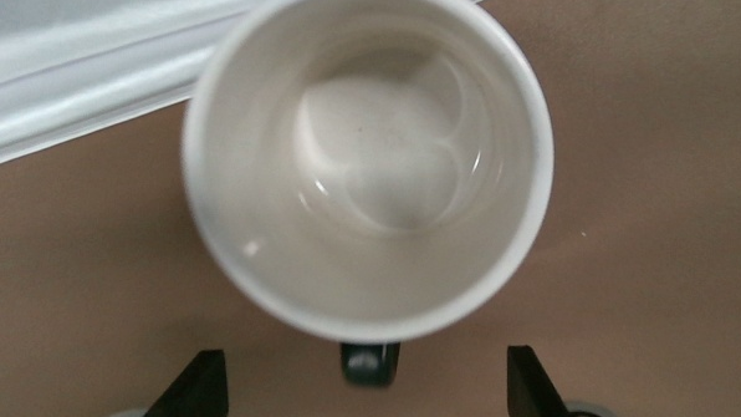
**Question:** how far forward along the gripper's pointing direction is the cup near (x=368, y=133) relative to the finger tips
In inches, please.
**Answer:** Approximately 1.7 inches.

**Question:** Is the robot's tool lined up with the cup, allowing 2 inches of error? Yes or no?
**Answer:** No.

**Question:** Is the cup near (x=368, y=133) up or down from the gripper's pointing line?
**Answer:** Up.

